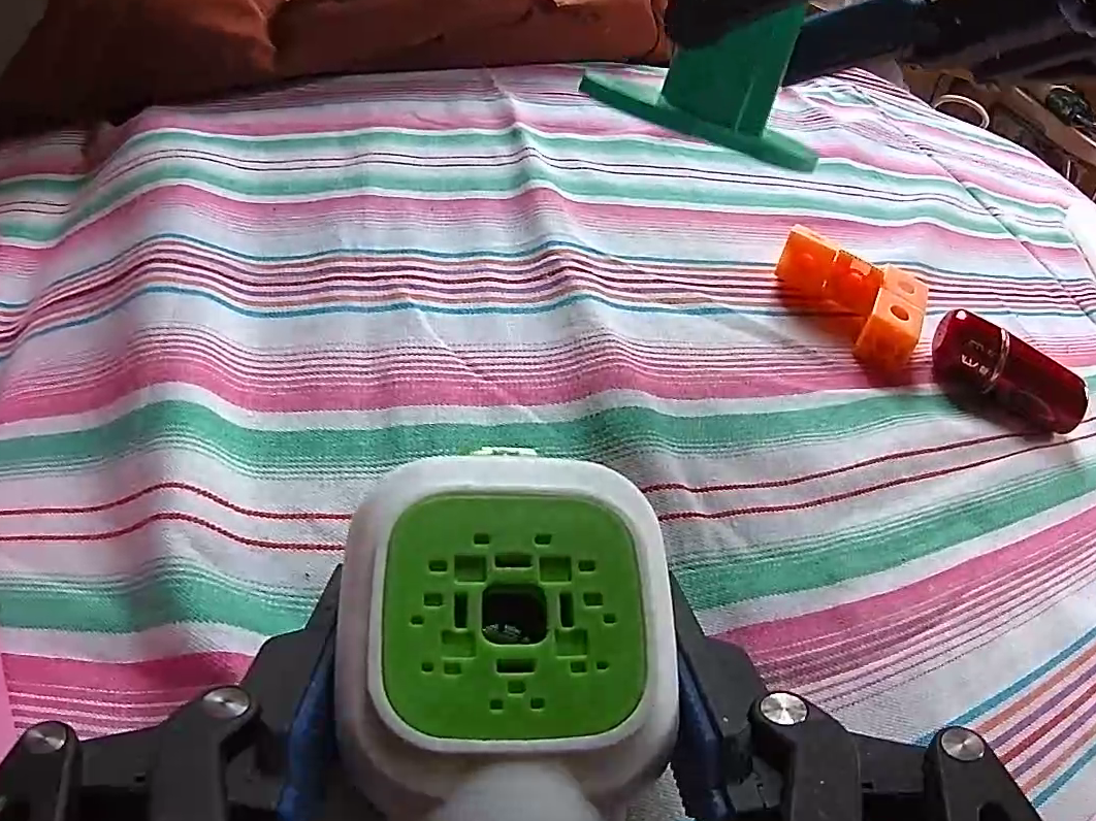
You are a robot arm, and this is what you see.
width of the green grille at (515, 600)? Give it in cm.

3.6 cm

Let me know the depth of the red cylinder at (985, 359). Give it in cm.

17.9 cm

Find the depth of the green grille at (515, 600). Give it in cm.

8.7 cm

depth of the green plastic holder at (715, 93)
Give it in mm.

151 mm

